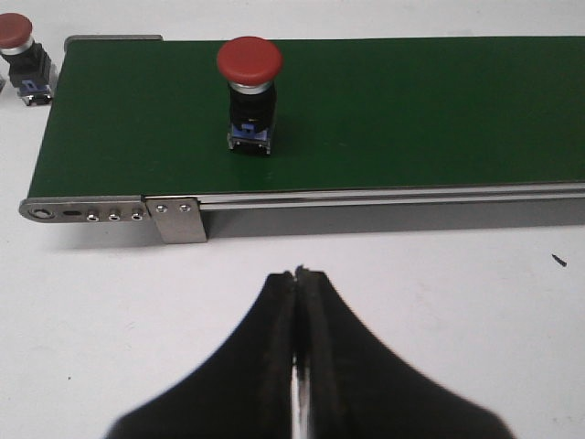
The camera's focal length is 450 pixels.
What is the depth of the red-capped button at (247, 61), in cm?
27.4
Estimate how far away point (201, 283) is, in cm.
34.9
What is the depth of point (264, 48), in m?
0.277
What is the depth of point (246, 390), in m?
0.062
